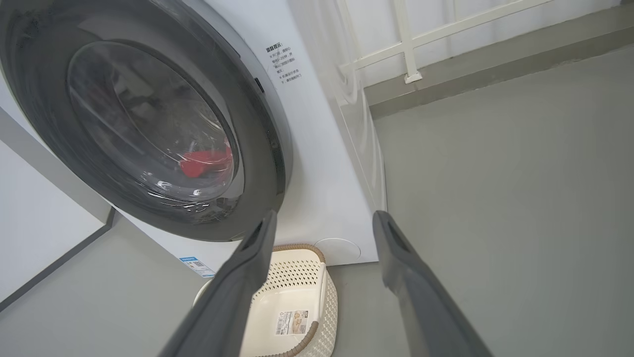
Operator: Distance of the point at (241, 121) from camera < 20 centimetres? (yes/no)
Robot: No.
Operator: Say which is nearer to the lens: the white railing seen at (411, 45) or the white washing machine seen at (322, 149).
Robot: The white washing machine.
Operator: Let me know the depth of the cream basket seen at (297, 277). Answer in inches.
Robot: About 24.1 inches.
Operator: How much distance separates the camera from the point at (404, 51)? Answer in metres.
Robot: About 1.018 metres.
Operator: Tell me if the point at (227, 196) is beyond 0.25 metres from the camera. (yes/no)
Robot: Yes.
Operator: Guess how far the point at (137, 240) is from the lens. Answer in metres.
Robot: About 1.241 metres.
